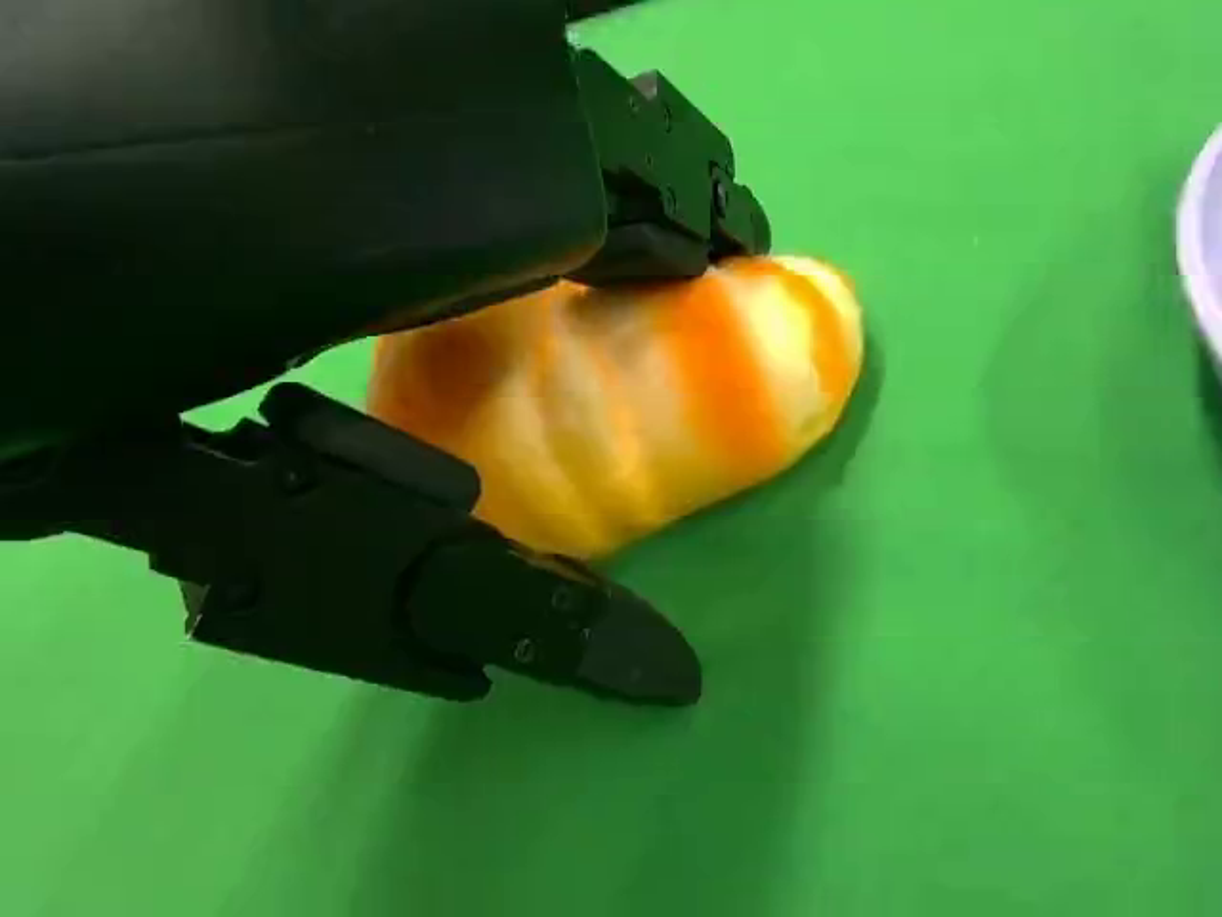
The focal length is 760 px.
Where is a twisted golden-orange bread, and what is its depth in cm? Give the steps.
Pixel: (617, 411)
Edges: (594, 290), (664, 524)
Span in pixels = √((664 - 594)² + (524 - 290)²) = 244 px
True span ≈ 4.2 cm
Distance from the camera = focal length · true span / span in pixels = 760 · 4.2 / 244 = 13.1 cm
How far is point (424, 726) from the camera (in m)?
0.136
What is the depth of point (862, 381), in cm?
15.3
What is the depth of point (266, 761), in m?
0.143
